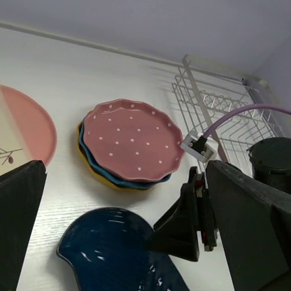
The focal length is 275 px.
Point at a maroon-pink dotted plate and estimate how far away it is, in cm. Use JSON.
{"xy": [132, 139], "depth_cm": 51.8}
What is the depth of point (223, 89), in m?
0.91
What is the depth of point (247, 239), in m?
0.10
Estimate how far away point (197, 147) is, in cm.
35.7
